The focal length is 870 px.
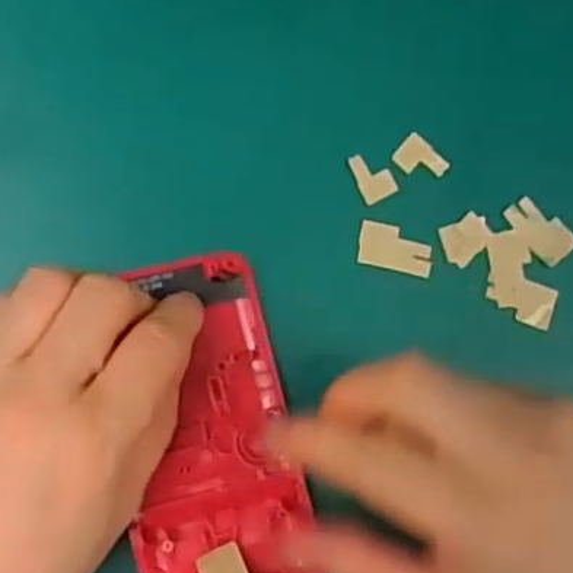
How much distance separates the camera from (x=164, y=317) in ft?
0.869

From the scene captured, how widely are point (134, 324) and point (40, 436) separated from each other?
0.047 m

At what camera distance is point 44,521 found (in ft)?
0.764

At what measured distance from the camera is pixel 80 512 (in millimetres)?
236

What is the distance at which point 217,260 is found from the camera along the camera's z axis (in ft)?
1.004

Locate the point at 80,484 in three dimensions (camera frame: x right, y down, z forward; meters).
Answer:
(-0.057, 0.055, 0.234)

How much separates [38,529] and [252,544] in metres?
0.087

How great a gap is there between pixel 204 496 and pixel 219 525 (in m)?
0.012

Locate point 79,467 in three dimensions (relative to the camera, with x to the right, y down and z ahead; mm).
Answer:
(-57, 50, 233)

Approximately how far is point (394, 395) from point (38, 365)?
0.102 metres

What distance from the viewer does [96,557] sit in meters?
0.252

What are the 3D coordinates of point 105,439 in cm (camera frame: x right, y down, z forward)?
(-5.0, 4.3, 23.5)

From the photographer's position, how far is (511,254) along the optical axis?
1.076ft

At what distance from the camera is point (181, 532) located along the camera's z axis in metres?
0.293

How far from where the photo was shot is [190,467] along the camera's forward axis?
0.963 ft

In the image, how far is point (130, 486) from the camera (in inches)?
10.22

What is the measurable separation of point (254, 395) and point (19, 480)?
0.301 feet

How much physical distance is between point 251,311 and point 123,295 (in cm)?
5.7
